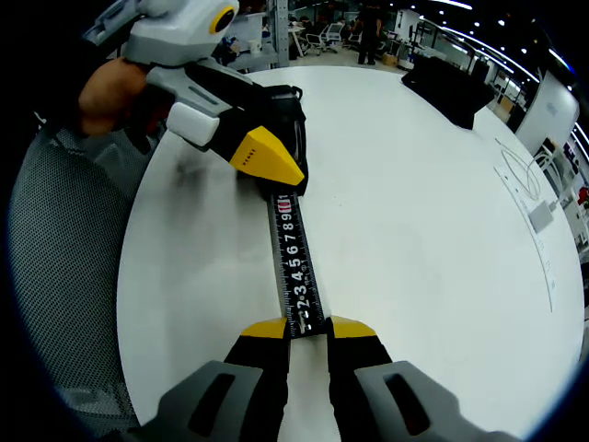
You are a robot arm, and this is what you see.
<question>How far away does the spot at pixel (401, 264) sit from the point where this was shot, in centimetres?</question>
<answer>14.2 cm, roughly.</answer>
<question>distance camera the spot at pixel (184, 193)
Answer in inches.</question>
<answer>Roughly 7.1 in from the viewpoint.</answer>
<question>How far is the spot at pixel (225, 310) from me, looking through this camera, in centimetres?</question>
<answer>Close to 12.6 cm.</answer>
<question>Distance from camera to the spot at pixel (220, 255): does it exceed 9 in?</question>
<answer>No</answer>
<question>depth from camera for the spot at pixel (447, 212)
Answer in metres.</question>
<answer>0.167 m.</answer>
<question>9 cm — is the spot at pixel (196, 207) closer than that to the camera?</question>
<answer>No</answer>
